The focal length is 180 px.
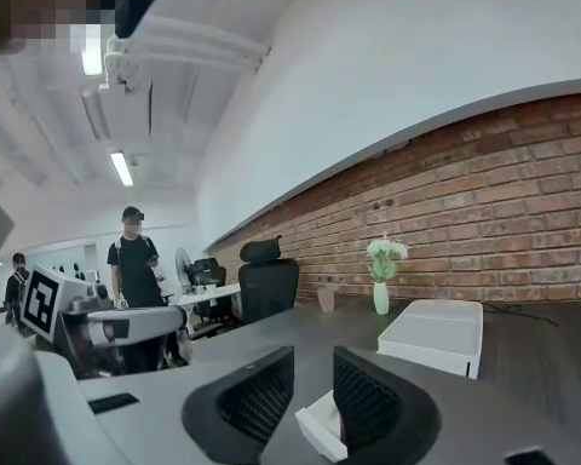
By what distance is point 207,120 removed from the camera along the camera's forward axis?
253.2 cm

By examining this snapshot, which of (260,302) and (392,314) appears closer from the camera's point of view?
(392,314)

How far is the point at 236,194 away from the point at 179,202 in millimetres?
3337

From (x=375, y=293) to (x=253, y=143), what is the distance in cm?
153.7

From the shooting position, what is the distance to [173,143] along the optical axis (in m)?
2.902

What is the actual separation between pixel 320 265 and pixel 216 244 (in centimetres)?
264.7

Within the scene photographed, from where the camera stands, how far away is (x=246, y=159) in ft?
5.623

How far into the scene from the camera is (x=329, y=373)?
34.6cm

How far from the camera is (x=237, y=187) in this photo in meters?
1.925

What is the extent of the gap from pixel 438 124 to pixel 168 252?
506.8 centimetres

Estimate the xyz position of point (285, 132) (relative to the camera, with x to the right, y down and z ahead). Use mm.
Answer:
(-48, -666, 1169)

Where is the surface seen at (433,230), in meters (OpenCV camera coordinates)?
(0.565, -0.022, 0.595)

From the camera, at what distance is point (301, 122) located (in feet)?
3.344

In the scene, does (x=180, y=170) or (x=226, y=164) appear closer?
(x=226, y=164)

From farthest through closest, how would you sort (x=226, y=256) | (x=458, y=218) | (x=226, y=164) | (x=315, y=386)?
(x=226, y=256) → (x=226, y=164) → (x=458, y=218) → (x=315, y=386)

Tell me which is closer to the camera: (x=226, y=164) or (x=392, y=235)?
(x=392, y=235)

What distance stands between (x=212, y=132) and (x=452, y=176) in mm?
3327

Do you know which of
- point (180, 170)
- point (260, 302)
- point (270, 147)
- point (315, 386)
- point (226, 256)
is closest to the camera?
point (315, 386)

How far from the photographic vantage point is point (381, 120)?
61.9 centimetres

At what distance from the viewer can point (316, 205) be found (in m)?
1.165

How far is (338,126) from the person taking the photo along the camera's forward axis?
804 millimetres

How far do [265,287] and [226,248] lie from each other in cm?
194.6

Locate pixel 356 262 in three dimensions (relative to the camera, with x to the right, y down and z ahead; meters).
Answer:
(0.353, 0.156, 0.925)
